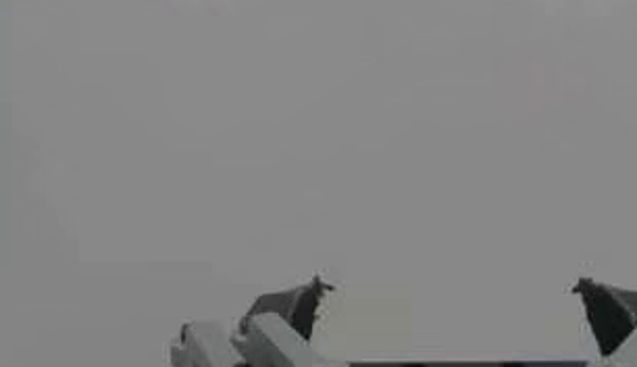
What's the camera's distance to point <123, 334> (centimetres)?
Depth: 70.5 centimetres.
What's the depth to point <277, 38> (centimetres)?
Somewhere near 66.4 centimetres.
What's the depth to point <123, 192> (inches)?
27.4 inches or so.
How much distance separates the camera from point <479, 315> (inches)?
Maybe 26.1 inches.
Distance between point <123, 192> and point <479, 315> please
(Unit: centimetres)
About 36.5 centimetres, straight-line.
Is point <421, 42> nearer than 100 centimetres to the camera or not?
yes
